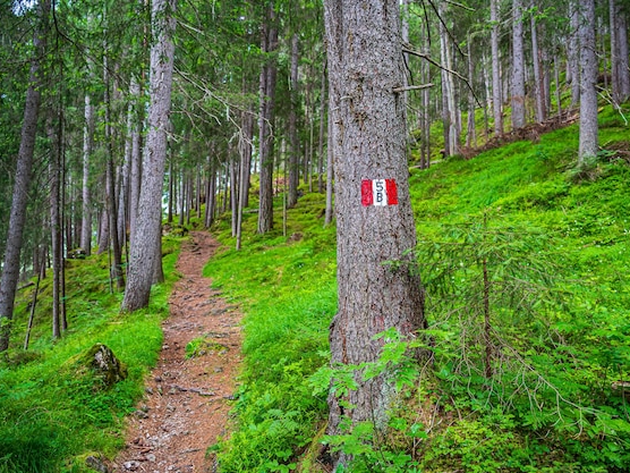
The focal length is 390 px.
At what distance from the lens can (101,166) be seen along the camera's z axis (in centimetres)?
1797

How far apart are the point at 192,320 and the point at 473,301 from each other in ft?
25.1

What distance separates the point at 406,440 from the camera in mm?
2599

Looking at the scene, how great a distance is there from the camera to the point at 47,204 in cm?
1229

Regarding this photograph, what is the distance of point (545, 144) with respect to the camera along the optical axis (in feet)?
41.1

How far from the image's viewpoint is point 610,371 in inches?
110

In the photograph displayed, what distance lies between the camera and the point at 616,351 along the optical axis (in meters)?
2.71

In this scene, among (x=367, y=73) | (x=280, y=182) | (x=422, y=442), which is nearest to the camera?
(x=422, y=442)

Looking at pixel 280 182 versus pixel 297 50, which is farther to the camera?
pixel 280 182

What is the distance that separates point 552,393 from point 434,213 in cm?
934

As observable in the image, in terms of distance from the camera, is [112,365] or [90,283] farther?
[90,283]

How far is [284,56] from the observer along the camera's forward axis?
15.8 m

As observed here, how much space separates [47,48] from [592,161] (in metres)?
10.9

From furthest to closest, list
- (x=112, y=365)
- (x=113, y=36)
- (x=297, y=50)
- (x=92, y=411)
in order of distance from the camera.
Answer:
(x=297, y=50), (x=113, y=36), (x=112, y=365), (x=92, y=411)

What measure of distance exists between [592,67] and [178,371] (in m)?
11.5

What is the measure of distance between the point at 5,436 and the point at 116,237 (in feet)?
30.7

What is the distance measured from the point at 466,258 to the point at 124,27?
720 centimetres

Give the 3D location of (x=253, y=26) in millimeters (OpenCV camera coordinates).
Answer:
(-1981, -6717, 12449)

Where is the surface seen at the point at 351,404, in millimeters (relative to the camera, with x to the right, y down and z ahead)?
(269, 1230, 2853)

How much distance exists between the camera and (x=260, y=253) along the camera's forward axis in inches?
596

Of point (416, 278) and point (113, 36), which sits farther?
point (113, 36)

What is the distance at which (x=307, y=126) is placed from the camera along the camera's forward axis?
93.6 ft

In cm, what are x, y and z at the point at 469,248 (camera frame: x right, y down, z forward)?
(103, 8, 260)
